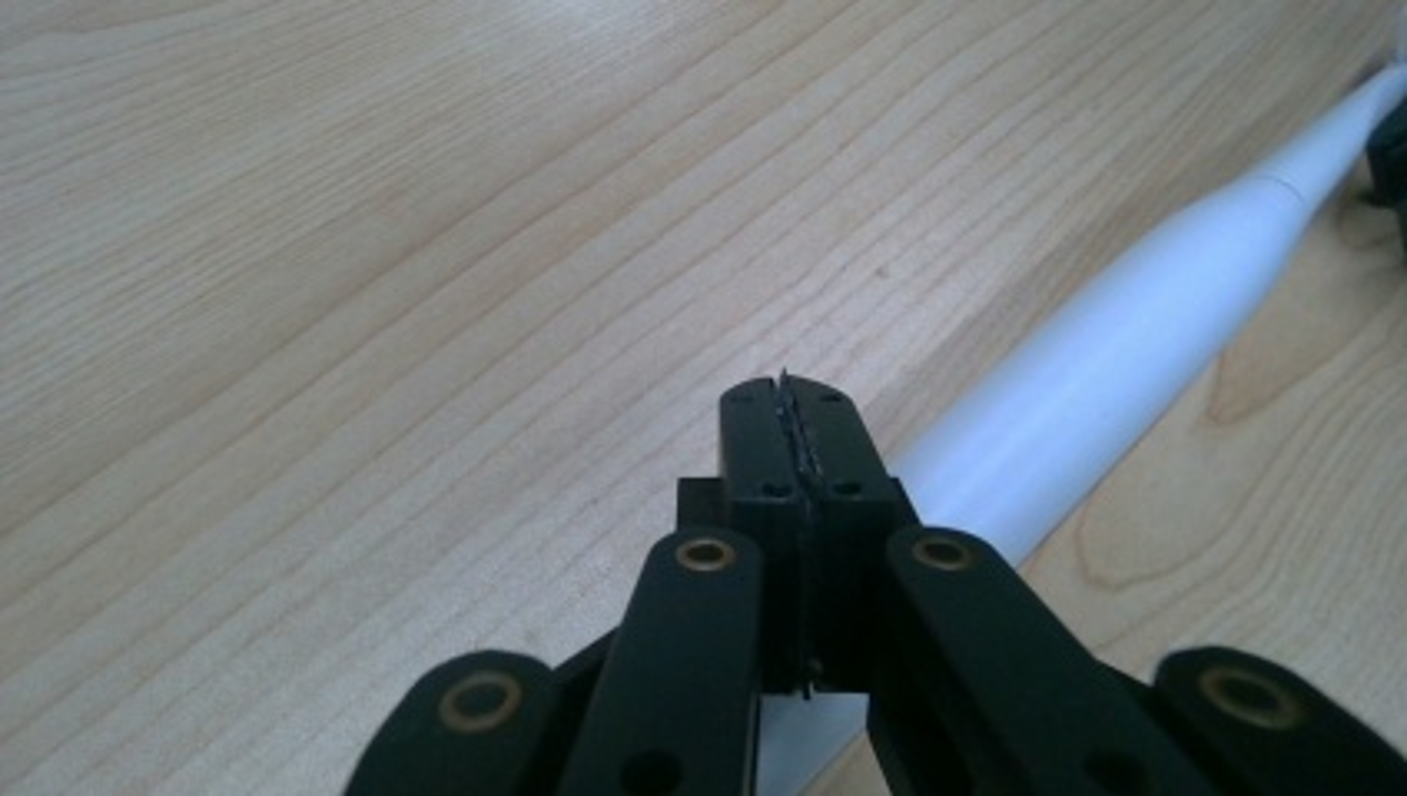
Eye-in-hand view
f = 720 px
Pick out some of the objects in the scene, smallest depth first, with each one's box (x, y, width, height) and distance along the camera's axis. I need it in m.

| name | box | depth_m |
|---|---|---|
| black plastic part | [1151, 647, 256, 149] | 0.063 |
| black plastic part | [869, 527, 346, 269] | 0.064 |
| black plastic part | [557, 531, 206, 265] | 0.066 |
| black plastic part | [345, 650, 212, 146] | 0.066 |
| white electric toothbrush | [757, 53, 650, 740] | 0.118 |

